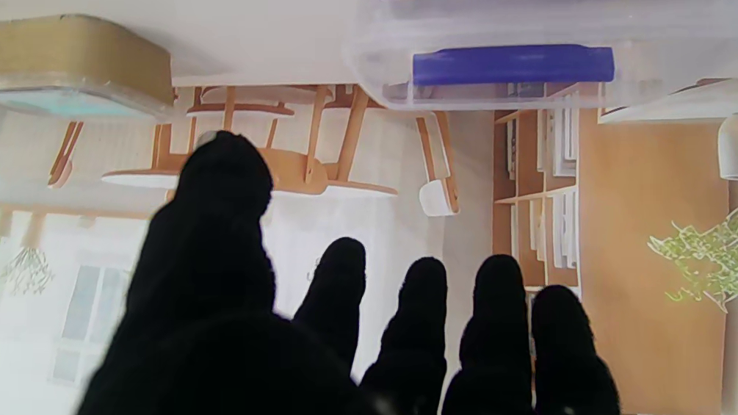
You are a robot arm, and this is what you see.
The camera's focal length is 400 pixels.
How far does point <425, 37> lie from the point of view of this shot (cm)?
20.7 centimetres
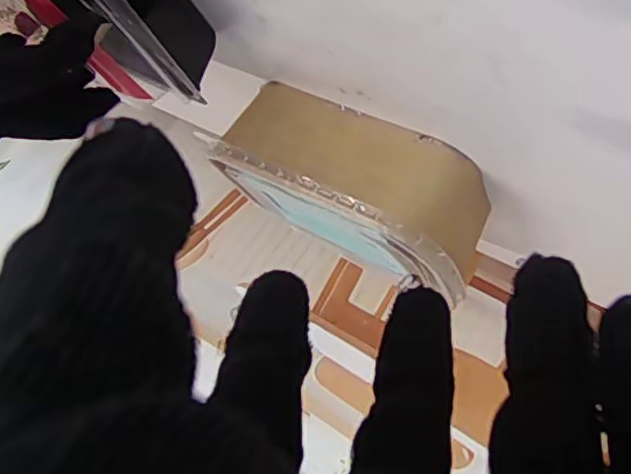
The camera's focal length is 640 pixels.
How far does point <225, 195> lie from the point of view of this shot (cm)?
66.6 centimetres
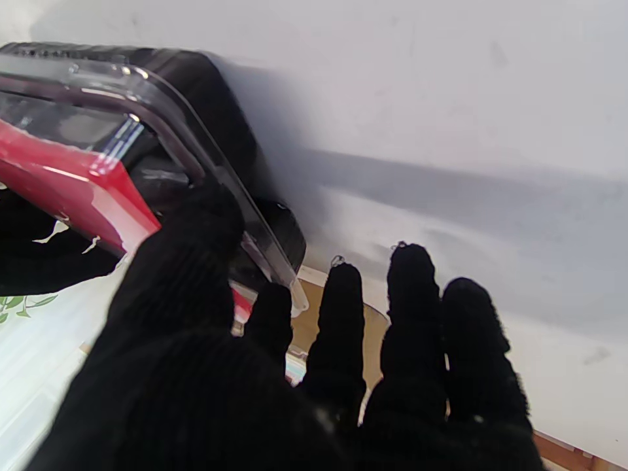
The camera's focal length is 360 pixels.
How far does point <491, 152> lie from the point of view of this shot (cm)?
10.5 centimetres
